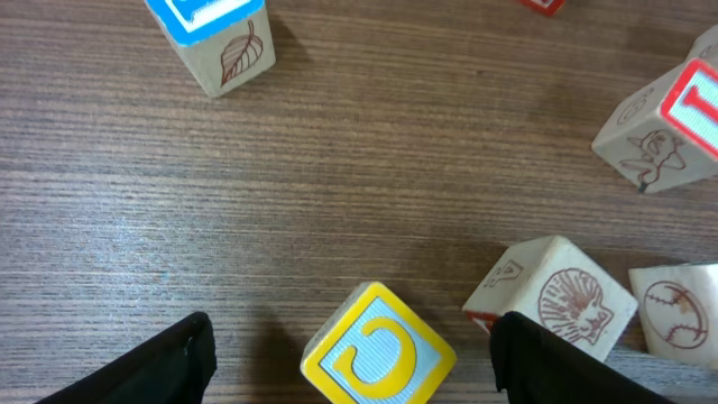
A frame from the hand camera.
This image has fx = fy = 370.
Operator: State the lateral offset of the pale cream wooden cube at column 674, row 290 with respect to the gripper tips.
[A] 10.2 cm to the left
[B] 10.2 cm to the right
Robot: [B]
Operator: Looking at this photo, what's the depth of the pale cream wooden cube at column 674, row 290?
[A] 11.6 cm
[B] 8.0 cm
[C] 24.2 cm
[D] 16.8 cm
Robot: [A]
